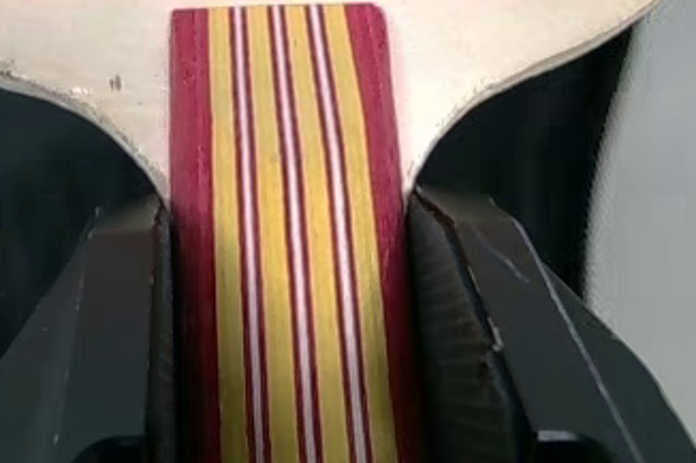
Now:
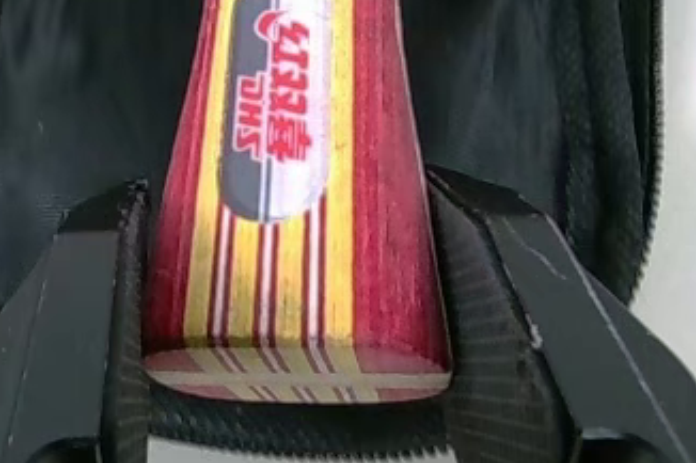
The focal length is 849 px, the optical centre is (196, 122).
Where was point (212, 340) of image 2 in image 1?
moved
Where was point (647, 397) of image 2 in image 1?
on the gripper
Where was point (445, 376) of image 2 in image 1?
on the gripper
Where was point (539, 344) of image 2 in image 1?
on the gripper
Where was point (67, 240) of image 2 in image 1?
on the gripper
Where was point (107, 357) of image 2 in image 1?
on the gripper
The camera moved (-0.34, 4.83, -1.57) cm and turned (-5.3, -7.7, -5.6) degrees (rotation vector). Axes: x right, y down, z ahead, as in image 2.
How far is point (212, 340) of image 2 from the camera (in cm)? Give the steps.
Match in image 1: it moved, so can't triangulate
Depth by eye ≈ 8.2 cm
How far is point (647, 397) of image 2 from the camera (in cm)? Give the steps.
Match in image 1: it moves with the camera, so can't triangulate
Depth by eye ≈ 6.2 cm
